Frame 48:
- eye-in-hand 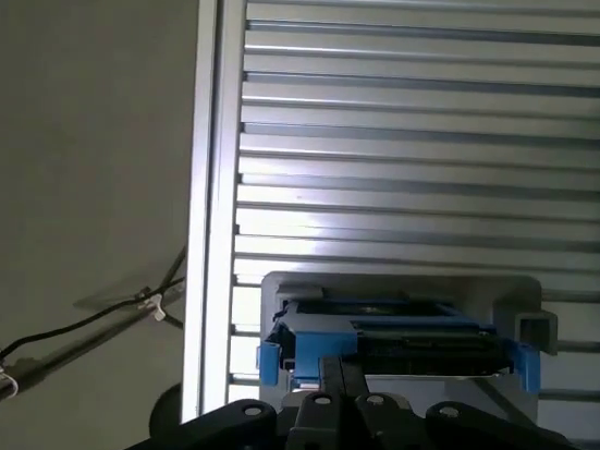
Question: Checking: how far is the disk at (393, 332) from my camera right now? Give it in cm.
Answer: 19.1

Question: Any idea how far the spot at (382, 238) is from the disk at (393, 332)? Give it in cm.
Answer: 14.9

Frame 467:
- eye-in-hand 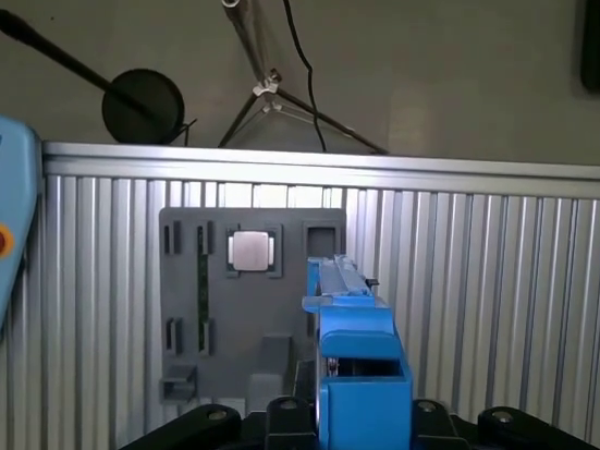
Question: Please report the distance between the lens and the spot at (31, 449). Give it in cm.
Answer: 49.3

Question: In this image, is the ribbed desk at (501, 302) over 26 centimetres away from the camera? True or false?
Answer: True.

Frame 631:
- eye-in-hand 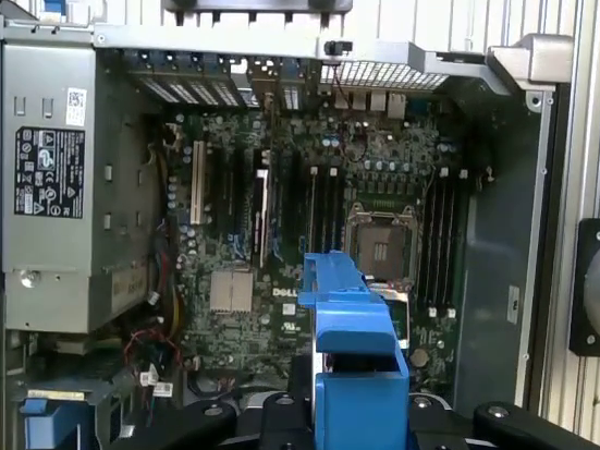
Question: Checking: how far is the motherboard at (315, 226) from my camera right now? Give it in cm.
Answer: 45.6

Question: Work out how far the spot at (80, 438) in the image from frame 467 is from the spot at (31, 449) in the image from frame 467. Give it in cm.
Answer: 6.1

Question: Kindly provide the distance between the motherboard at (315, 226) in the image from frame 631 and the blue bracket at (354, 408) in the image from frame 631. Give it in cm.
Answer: 36.4

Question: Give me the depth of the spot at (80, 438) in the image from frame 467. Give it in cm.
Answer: 49.2

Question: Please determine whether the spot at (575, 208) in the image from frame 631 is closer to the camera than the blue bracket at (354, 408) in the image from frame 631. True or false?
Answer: False.

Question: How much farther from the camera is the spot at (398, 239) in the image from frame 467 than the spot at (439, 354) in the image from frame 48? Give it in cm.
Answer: 29.8

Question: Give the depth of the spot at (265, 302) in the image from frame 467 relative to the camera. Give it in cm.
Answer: 47.5

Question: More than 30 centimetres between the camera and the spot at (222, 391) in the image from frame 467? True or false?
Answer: True.

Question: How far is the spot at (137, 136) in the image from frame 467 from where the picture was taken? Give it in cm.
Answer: 126.2

